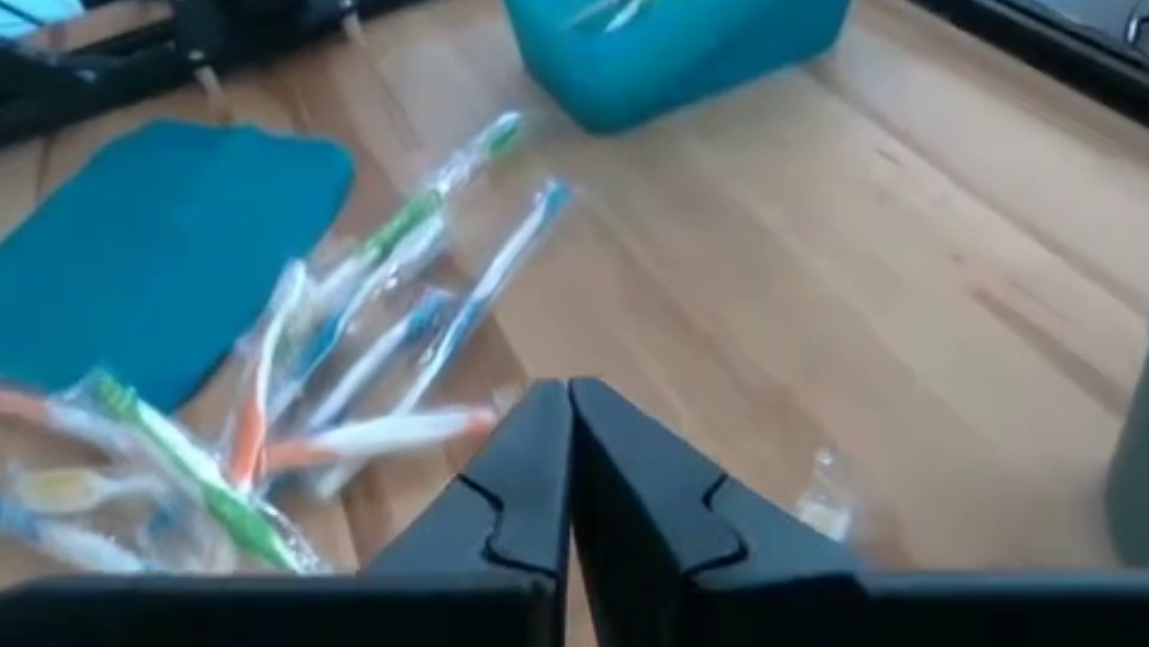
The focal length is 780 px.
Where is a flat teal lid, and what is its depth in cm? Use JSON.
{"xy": [143, 260], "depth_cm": 41.7}
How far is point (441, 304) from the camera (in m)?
0.352
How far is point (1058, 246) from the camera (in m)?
0.329
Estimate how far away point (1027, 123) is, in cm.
38.4
